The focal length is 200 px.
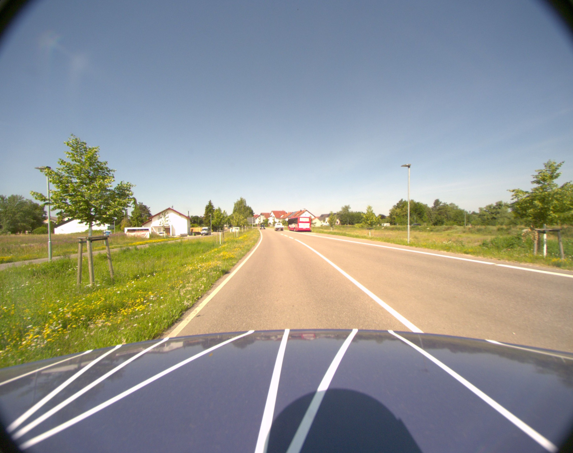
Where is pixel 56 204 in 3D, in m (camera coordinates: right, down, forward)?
(-6.44, -0.67, 5.60)

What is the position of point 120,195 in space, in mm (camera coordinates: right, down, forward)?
(-5434, -1073, 6558)

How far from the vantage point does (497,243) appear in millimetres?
16806

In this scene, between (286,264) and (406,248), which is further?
(406,248)

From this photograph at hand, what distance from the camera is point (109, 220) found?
6.10 meters

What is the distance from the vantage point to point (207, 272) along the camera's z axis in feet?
22.0

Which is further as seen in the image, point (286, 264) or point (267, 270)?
point (286, 264)

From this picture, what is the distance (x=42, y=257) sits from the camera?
1504 centimetres

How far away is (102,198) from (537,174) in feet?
51.8

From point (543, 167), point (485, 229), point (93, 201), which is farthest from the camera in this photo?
point (485, 229)

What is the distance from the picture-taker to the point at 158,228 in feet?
190

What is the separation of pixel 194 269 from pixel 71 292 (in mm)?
3166

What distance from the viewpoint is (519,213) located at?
8.43 m

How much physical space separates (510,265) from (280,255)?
361 inches

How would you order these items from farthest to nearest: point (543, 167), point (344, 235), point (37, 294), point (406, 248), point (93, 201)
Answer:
point (344, 235)
point (406, 248)
point (543, 167)
point (37, 294)
point (93, 201)

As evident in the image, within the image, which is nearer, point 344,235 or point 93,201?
point 93,201

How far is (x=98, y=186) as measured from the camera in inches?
233

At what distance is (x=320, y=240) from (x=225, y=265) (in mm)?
11770

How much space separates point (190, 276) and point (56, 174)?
14.8 ft

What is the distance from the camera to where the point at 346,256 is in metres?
9.96

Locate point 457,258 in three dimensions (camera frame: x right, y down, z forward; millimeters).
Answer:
(7165, 1233, 8501)

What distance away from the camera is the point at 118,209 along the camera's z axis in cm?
638

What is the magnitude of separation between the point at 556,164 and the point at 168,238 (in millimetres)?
43549
